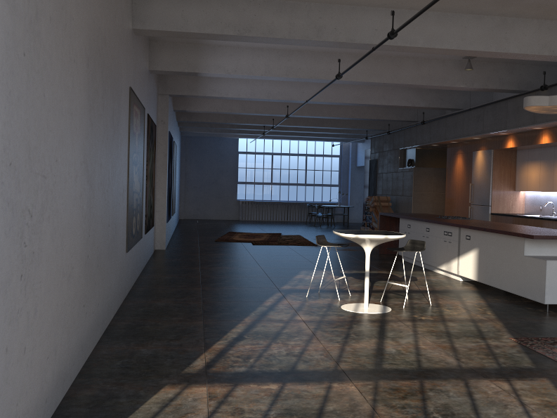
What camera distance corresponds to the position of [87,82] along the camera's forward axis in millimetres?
4889

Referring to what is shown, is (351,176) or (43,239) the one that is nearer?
(43,239)

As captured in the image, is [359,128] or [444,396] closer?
[444,396]

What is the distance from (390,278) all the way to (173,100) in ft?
29.0

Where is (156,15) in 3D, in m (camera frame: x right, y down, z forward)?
(-1.59, -2.51, 8.09)

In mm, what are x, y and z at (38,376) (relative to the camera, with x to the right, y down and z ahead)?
(-1362, 952, 3566)

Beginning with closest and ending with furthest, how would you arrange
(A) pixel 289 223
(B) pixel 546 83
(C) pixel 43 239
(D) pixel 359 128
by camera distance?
(C) pixel 43 239 → (B) pixel 546 83 → (D) pixel 359 128 → (A) pixel 289 223

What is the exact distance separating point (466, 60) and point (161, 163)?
681cm

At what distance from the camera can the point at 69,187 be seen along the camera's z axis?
14.1 feet

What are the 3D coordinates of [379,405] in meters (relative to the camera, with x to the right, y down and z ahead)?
(0.70, 1.34, 4.26)

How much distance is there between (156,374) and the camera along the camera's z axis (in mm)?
4815

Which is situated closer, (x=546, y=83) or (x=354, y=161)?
(x=546, y=83)

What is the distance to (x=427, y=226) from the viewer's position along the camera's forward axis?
11693 millimetres

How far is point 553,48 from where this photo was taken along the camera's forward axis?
29.0ft

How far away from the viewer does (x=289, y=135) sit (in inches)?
938

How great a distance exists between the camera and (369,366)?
5.18 metres

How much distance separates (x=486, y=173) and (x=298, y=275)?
225 inches

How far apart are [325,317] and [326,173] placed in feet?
68.9

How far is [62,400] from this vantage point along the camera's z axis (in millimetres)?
4213

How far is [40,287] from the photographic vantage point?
3546 mm

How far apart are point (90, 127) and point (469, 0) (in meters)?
5.37

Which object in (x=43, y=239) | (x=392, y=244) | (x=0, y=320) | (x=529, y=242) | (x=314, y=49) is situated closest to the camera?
(x=0, y=320)

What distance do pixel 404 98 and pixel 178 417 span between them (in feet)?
38.9
